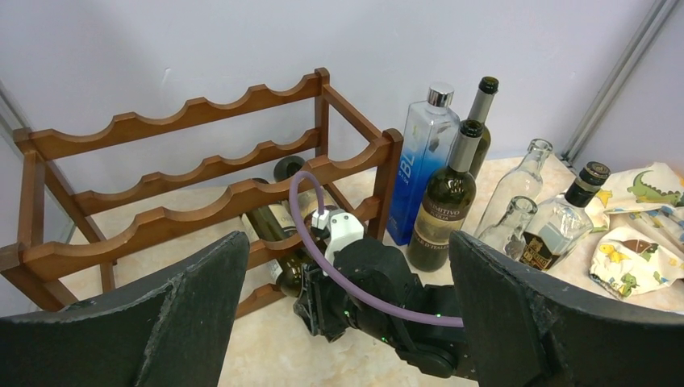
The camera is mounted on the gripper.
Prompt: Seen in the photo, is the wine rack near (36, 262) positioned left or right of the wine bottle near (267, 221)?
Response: left

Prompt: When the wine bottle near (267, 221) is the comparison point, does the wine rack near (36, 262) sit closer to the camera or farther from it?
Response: closer

